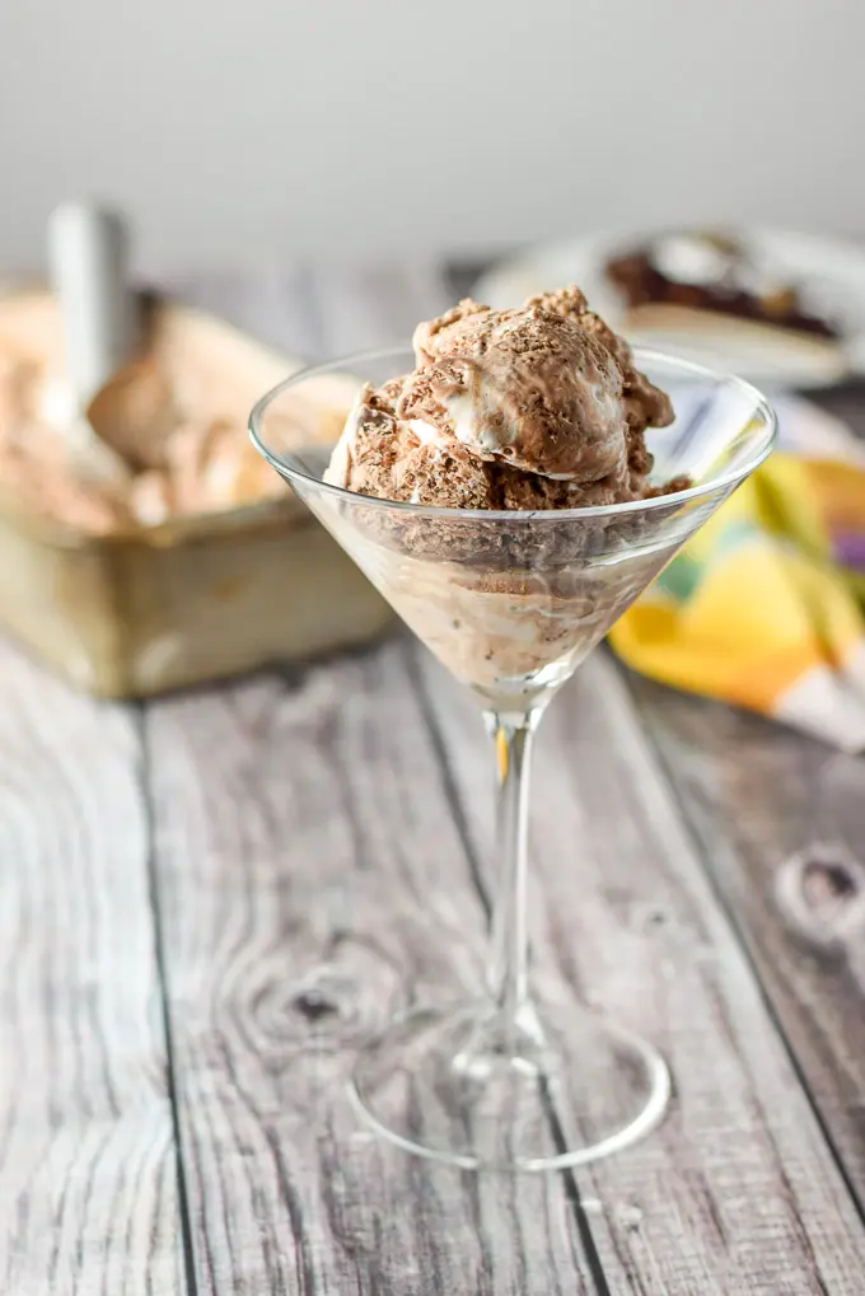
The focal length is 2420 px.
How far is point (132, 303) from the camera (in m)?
0.834
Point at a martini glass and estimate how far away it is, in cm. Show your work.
Location: (517, 673)
Edge pixels: (504, 1165), (640, 355)
Apparent size = √((640 - 504)² + (1165 - 355)²) = 821 px
True size ≈ 18.6 cm
Depth = focal length · true size / apparent size = 2420 · 18.6 / 821 = 54.8 cm
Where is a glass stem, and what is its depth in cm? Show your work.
Location: (510, 860)
Edge pixels: (508, 1023), (513, 714)
Apparent size = √((513 - 508)² + (1023 - 714)²) = 309 px
True size ≈ 7.3 cm
Depth = focal length · true size / apparent size = 2420 · 7.3 / 309 = 57.2 cm
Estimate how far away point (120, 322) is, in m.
0.826
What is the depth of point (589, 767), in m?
0.707
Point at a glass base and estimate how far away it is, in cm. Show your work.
Location: (512, 1086)
Edge pixels: (350, 1084), (669, 1091)
Apparent size = √((669 - 350)² + (1091 - 1084)²) = 319 px
True size ≈ 7.7 cm
Depth = focal length · true size / apparent size = 2420 · 7.7 / 319 = 58.4 cm
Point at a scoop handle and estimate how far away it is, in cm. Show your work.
Location: (92, 293)
Edge pixels: (82, 202), (84, 407)
Apparent size = √((84 - 82)² + (407 - 202)²) = 205 px
True size ≈ 7.0 cm
Depth = focal length · true size / apparent size = 2420 · 7.0 / 205 = 82.6 cm
